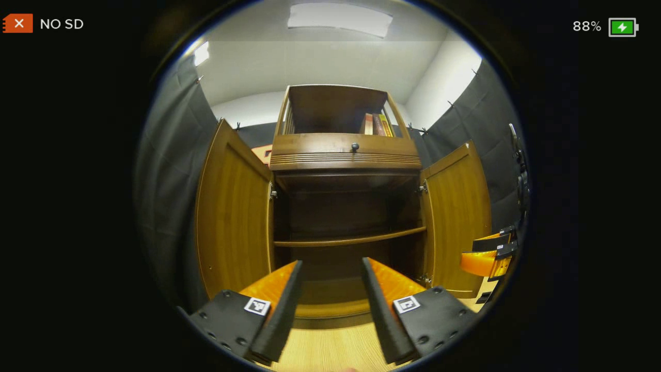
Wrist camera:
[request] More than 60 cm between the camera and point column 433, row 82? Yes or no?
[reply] yes
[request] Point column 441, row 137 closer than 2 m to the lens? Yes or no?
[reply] yes
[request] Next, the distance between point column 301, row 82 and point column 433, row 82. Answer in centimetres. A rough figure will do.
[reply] Best guess: 189 cm.
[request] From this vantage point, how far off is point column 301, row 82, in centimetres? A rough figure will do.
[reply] About 188 cm from the camera.
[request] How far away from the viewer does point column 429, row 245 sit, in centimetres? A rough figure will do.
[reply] Its depth is about 46 cm.
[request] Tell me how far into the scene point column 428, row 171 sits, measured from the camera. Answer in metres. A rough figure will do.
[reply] I'd estimate 0.50 m.
